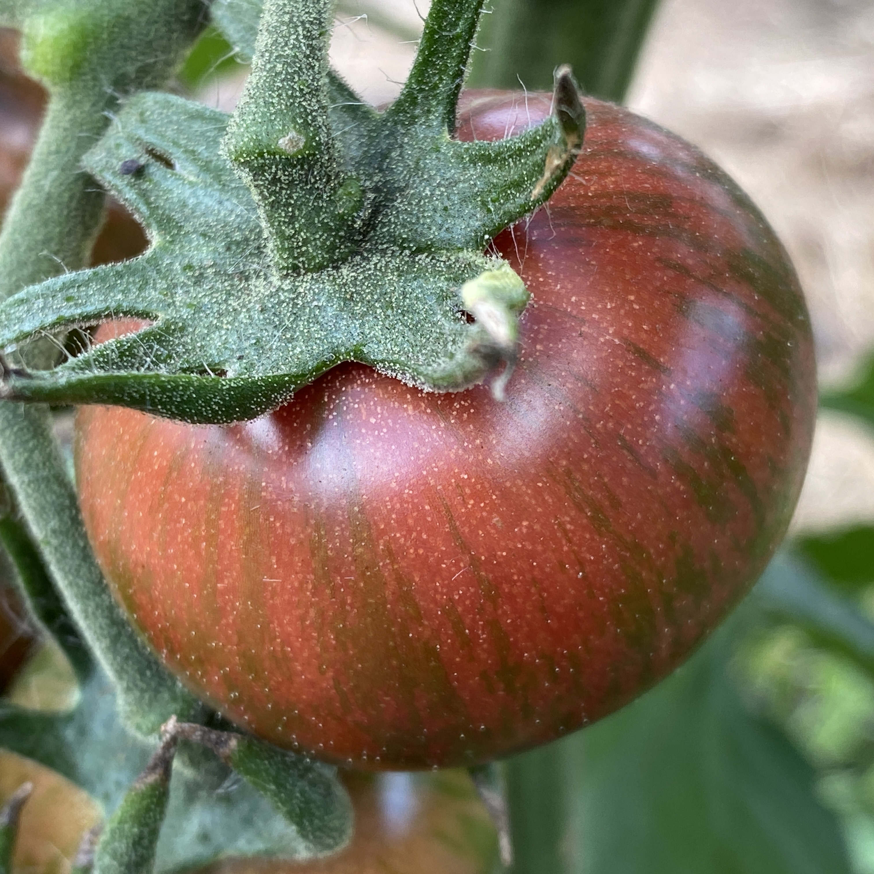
> Planning a pinch grasp on the ripe tomato at x=480, y=496: how wide is it? Round it. Reply in plain English.
About 5 centimetres.
